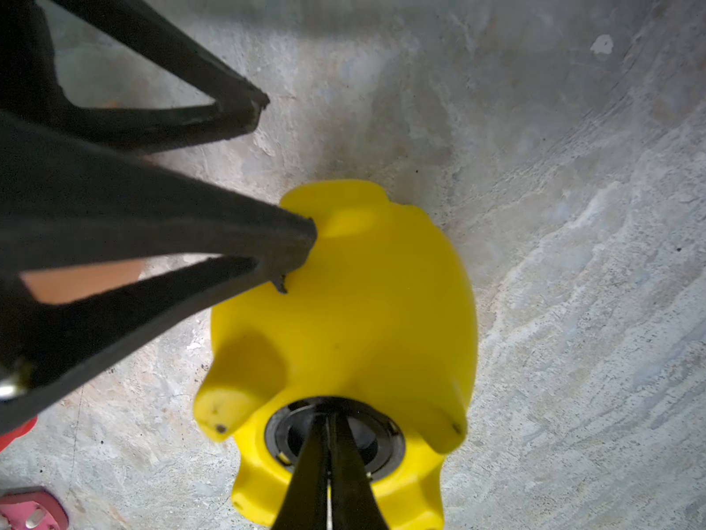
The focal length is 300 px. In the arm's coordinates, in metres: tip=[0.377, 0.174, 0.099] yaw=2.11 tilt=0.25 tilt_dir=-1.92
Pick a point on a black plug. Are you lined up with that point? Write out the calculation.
Black plug: pixel (384, 437)
Where the gripper would land: (348, 303)
Error right in the picture ≈ 0.019 m
Error up in the picture ≈ 0.001 m
Picture right, in the arm's axes = (cos(yaw), sin(yaw)) = (cos(2.11), sin(2.11)) = (-0.513, 0.858)
Picture up, in the arm's axes = (-sin(yaw), cos(yaw)) = (-0.858, -0.513)
Move = error right · picture right + error up · picture up = 0.019 · (-0.513, 0.858) + 0.001 · (-0.858, -0.513) = (-0.011, 0.016) m
New position = tip + move = (0.377, 0.174) + (-0.011, 0.016) = (0.366, 0.190) m
Distance to move = √((-0.011)² + 0.016²) = 0.019 m
Lined up (within 0.02 m)? 0.019 < 0.02, so yes
